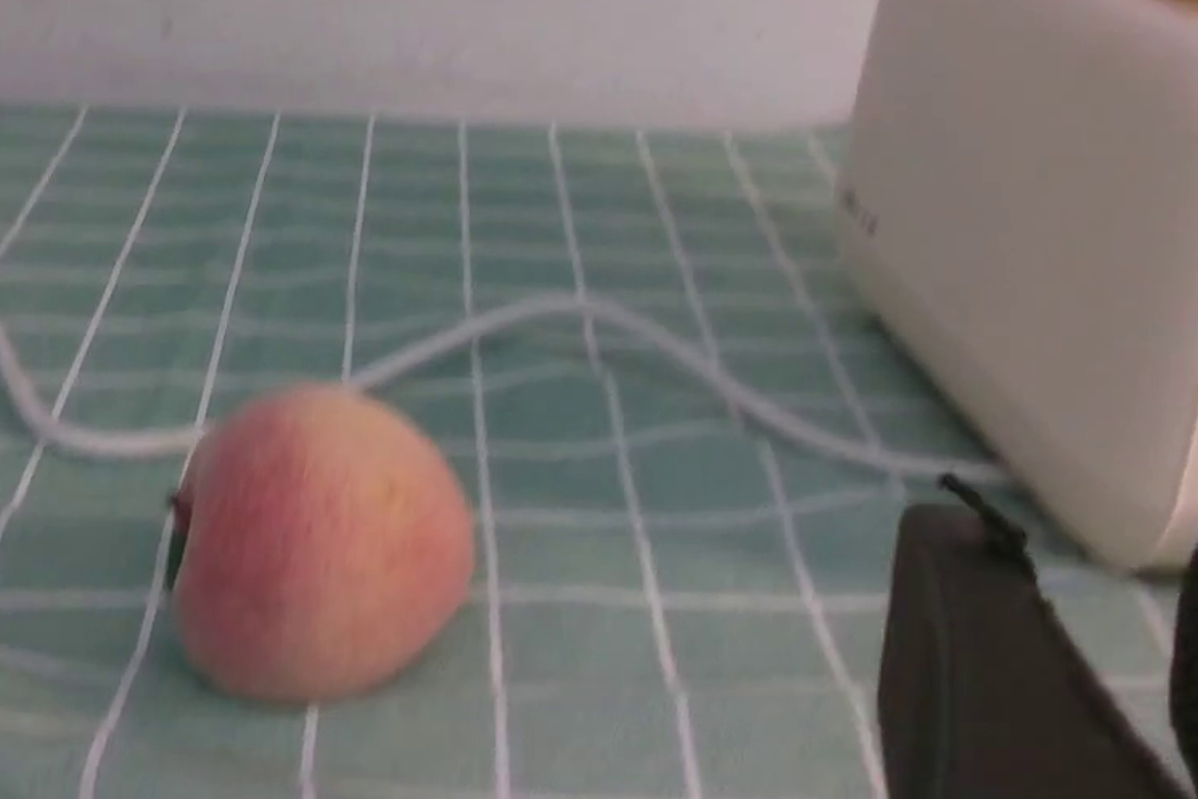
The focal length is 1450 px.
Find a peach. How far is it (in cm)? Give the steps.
Pixel: (324, 544)
Edges: (319, 701), (329, 384)
Span in the image = sqrt((329 - 319)^2 + (701 - 384)^2) = 317 px
True span ≈ 7.7 cm
Depth = focal length * true span / span in the image = 1450 * 7.7 / 317 = 35.2 cm
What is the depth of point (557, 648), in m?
0.380
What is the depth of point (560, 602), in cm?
39.8
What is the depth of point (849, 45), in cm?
79.9
